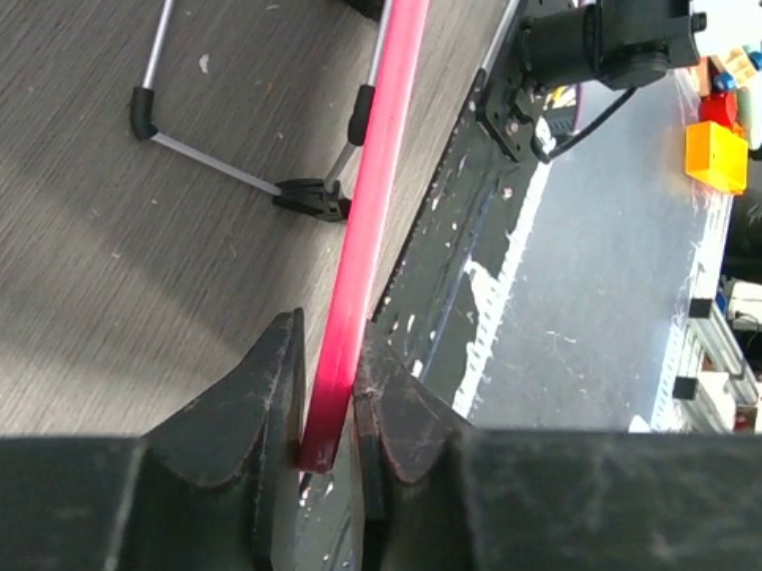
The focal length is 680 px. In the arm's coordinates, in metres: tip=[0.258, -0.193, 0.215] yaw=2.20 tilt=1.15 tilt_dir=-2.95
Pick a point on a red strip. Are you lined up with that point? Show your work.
Red strip: pixel (358, 267)
Going straight down, the gripper lands at: (8, 321)
Error right in the image ≈ -0.019 m, ignoring height (the point only appears right of the landing spot because of the viewpoint)
Error up in the image ≈ 0.011 m
Image right, in the arm's axes = (cos(yaw), sin(yaw)) = (cos(2.20), sin(2.20)) = (-0.589, 0.808)
Image up, in the arm's axes = (-sin(yaw), cos(yaw)) = (-0.808, -0.589)
Move = error right × image right + error up × image up = -0.019 × (-0.589, 0.808) + 0.011 × (-0.808, -0.589) = (0.002, -0.022) m
Target = tip + move = (0.258, -0.193) + (0.002, -0.022) = (0.260, -0.215) m
Distance to move = √(0.002² + (-0.022)²) = 0.022 m
Lined up (within 0.02 m)? 0.022 ≥ 0.02, so no
